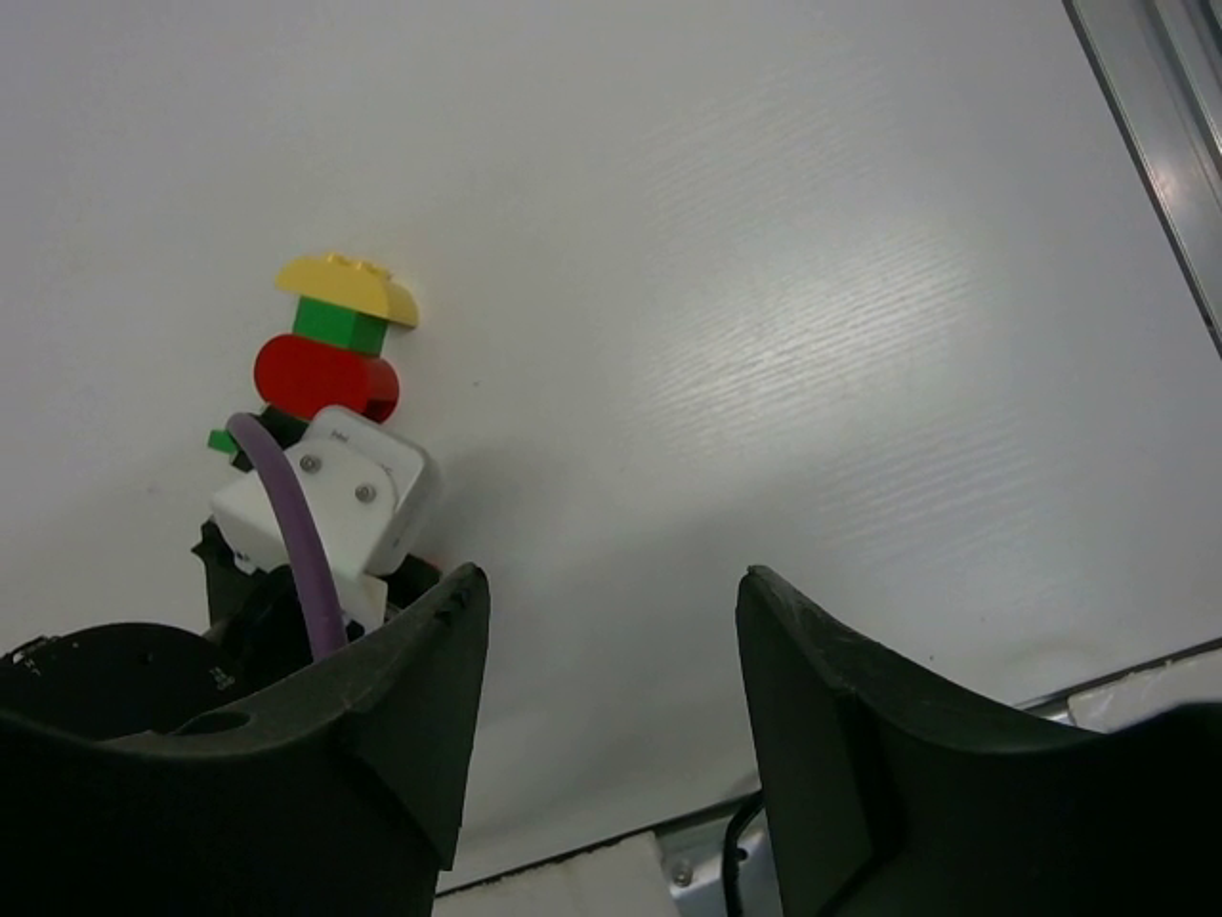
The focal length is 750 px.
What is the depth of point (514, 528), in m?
0.370
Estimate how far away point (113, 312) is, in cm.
40.4
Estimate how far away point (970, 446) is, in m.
0.332
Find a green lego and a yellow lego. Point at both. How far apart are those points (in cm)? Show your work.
Green lego: pixel (337, 325), depth ≈ 34.5 cm
Yellow lego: pixel (333, 277), depth ≈ 34.4 cm
Offset in the image plane ≈ 2.2 cm
Depth offset = 34.5 - 34.4 = 0.1 cm
Distance = √(offset in the image plane² + depth offset²) = √(2.2² + 0.1²) = 2.2 cm
